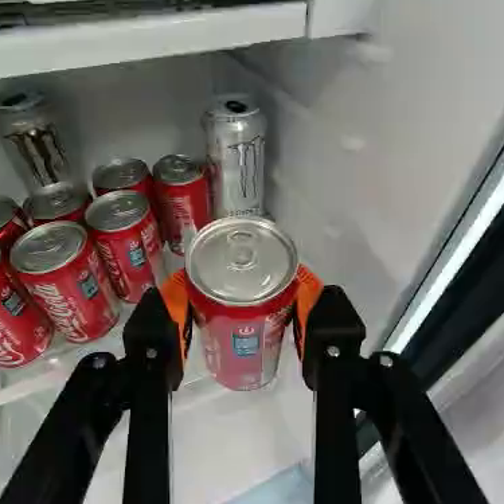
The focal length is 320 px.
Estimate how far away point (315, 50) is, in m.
0.242
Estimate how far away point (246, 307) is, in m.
0.135
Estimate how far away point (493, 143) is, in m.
0.155
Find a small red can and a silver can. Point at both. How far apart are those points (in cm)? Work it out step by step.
Small red can: pixel (180, 180), depth ≈ 30.9 cm
Silver can: pixel (234, 121), depth ≈ 29.3 cm
Offset across the image ≈ 7.3 cm
Depth offset = 30.9 - 29.3 = 1.6 cm
Total distance = √(offset across the image² + depth offset²) = √(7.3² + 1.6²) = 7.5 cm
